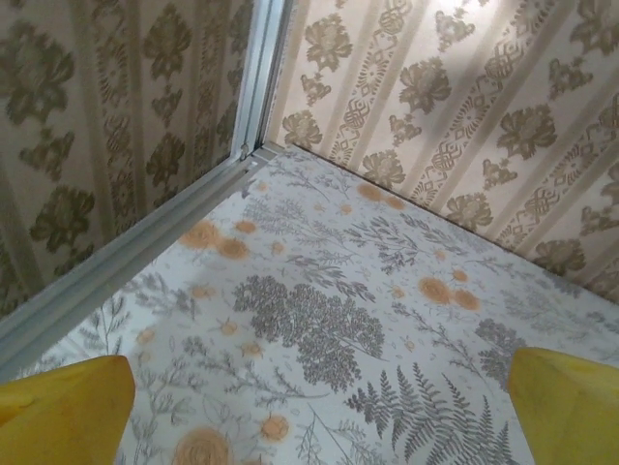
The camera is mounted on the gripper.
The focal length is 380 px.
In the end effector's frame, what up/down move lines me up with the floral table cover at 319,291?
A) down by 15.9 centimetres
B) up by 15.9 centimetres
A
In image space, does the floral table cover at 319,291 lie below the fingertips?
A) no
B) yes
A
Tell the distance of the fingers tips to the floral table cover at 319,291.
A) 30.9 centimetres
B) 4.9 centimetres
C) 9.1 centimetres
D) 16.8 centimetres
A
